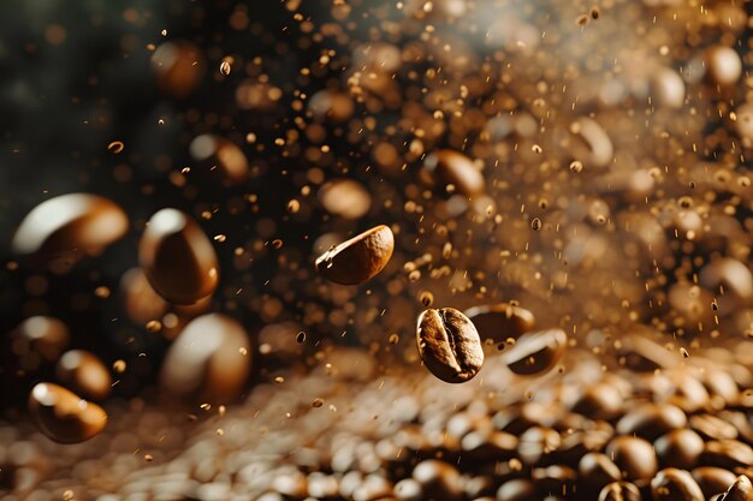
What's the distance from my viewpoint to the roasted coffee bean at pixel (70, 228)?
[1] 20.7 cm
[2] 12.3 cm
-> [2] 12.3 cm
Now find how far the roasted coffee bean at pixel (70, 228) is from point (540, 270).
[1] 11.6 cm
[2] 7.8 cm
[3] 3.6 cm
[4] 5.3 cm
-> [4] 5.3 cm
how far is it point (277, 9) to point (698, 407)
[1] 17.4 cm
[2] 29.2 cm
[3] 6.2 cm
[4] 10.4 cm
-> [3] 6.2 cm
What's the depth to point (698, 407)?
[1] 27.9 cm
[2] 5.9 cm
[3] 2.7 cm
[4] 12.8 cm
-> [4] 12.8 cm
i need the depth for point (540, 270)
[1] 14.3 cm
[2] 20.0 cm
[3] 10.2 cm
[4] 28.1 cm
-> [1] 14.3 cm
